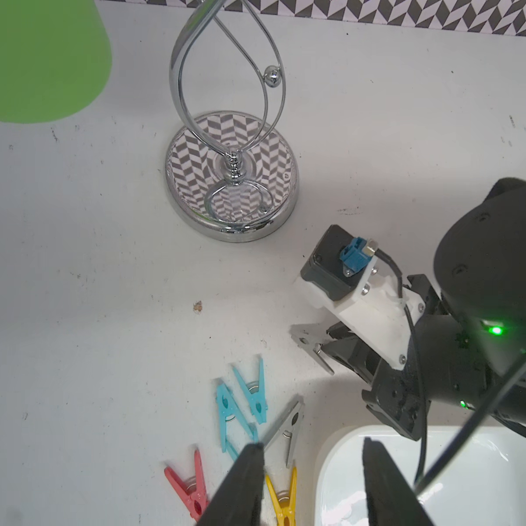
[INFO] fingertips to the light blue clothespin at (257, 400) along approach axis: 14.4 cm
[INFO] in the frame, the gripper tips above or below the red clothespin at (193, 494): above
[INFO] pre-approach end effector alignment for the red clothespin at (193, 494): left 8.7 cm, down 19.0 cm
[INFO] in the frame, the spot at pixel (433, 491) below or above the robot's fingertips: below
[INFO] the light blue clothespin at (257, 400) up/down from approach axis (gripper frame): down 14.5 cm
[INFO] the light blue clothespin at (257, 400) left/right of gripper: left
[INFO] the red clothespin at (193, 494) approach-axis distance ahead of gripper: 8.8 cm
